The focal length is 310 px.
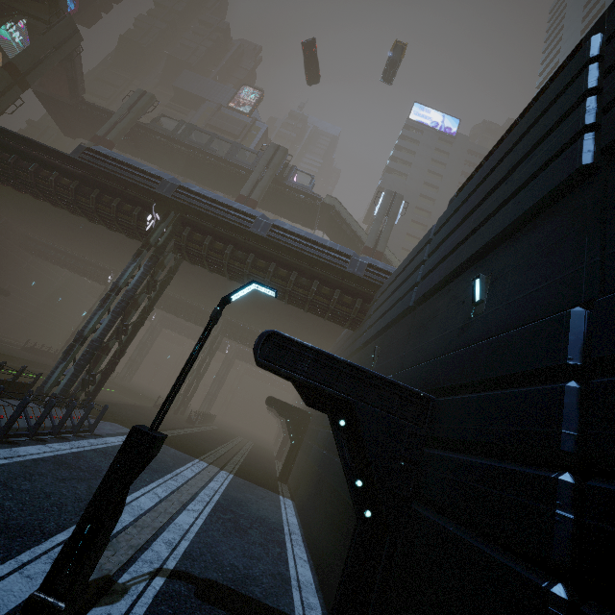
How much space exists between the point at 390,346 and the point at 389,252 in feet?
81.5

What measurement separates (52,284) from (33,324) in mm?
6164

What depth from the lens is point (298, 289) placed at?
1766 centimetres

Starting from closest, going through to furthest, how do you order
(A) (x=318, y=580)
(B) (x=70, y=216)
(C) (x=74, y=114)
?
(A) (x=318, y=580)
(B) (x=70, y=216)
(C) (x=74, y=114)

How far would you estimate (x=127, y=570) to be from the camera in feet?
19.0

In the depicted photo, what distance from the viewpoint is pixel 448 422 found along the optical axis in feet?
17.1

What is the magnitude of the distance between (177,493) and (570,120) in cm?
1431

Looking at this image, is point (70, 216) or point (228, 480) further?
point (70, 216)

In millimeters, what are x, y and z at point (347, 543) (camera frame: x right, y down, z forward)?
(1007, 5955, 7762)

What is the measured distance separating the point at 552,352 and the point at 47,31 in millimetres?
46035

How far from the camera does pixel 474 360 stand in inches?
205

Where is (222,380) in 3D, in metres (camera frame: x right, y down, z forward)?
(-13.60, 11.61, 49.19)

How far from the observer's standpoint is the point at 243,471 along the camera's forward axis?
19.4 metres

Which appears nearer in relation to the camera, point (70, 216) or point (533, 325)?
point (533, 325)

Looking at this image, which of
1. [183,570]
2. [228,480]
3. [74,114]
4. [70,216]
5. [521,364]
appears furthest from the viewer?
[74,114]

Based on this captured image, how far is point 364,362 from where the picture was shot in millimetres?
14141

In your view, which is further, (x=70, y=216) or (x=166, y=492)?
(x=70, y=216)

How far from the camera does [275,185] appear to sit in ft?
116

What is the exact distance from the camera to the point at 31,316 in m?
43.1

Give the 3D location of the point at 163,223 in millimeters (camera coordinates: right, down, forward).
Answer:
(-8497, -4973, 18188)

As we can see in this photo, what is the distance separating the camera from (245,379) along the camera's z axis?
71938 millimetres

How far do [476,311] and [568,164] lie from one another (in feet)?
9.22

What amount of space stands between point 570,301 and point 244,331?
113 feet
